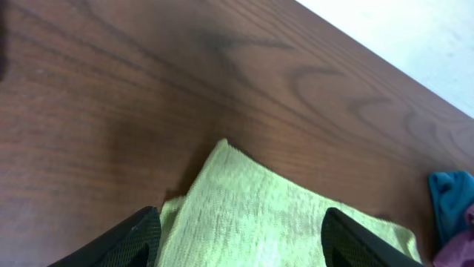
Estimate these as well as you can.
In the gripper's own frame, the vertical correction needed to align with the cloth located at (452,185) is 160 millimetres down.
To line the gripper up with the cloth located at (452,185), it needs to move 329 millimetres to the right.
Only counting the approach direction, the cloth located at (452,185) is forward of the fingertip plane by 225 millimetres.
